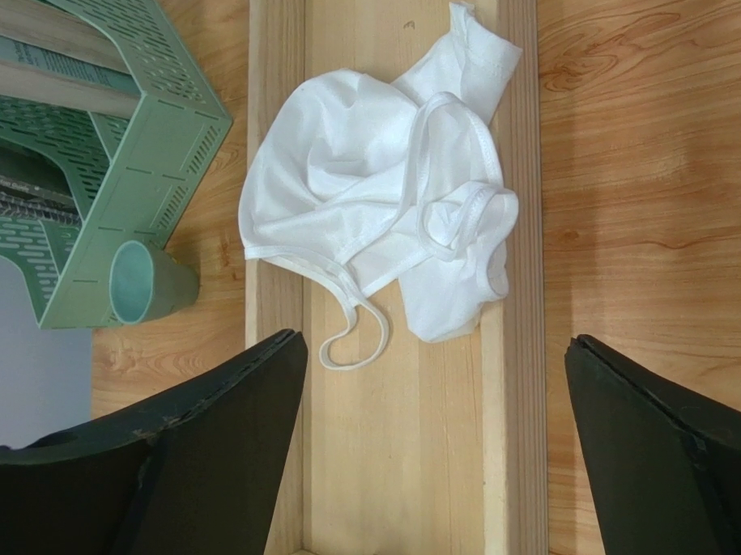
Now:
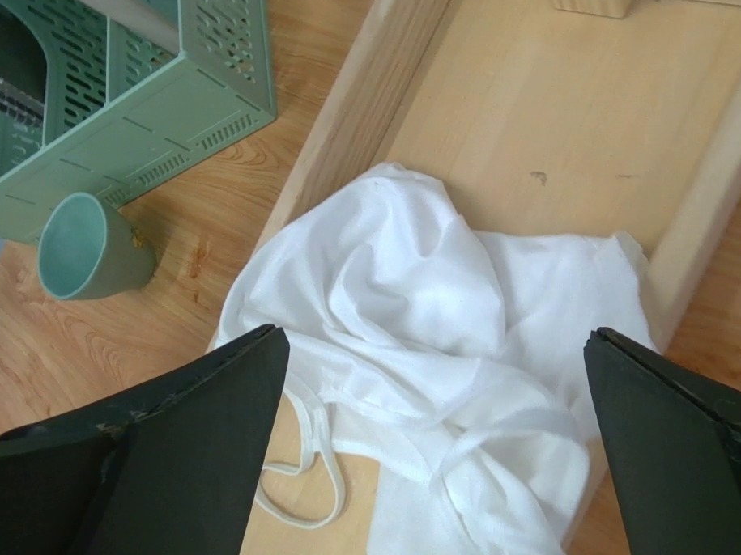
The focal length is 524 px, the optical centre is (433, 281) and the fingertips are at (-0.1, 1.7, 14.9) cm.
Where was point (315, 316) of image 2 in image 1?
[305, 203]
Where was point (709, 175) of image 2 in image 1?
out of view
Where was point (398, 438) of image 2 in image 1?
[393, 241]
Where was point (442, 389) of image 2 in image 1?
[401, 184]
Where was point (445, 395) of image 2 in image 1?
[404, 186]
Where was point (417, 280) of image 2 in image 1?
[359, 133]
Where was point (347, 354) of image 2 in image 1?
[335, 207]
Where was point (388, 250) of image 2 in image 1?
[330, 127]
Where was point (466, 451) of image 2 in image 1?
[427, 202]
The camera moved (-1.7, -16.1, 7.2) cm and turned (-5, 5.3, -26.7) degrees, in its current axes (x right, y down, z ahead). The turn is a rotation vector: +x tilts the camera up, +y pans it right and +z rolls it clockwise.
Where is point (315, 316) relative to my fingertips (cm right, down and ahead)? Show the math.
Match in image 1: (305, 203)
Lens distortion: small
With the camera's turn undone = (305, 203) rotated by (5, -5.3, 26.7) degrees = (313, 91)
Disparity in y = 91 - 316 = -225 px
Pixels from centre = 91 - 281 = -190 px
Depth = (focal length · move down - pixels from centre · move ahead) / disparity = (524 · (-16.1) - (-190) · 7.2) / (-225) = (-8436.4 - (-1368)) / (-225) = -7068.4 / (-225) = 31.4 cm
Right of the camera = (x - centre x) · depth / focal length = (315 - 433) · 31.4 / 524 = -7.1 cm
Down from the camera = (y - centre y) · depth / focal length = (316 - 281) · 31.4 / 524 = 2.1 cm
Offset = (right, down, depth) - fingertips = (-7.1, 2.1, 31.4) - (-0.1, 1.7, 14.9) = (-7.0, 0.4, 16.5) cm
If I closed now, would that point be between the fingertips? no
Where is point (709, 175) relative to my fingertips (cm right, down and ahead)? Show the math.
Match in image 1: out of view, so can't triangulate
Depth ≈ 21.8 cm
Right of the camera = (x - centre x) · depth / focal length = (709 - 433) · 21.8 / 524 = 11.5 cm
Down from the camera = (y - centre y) · depth / focal length = (175 - 281) · 21.8 / 524 = -4.4 cm
Offset = (right, down, depth) - fingertips = (11.5, -4.4, 21.8) - (-0.1, 1.7, 14.9) = (11.6, -6.1, 6.9) cm
If I closed now, would that point be between the fingertips? no
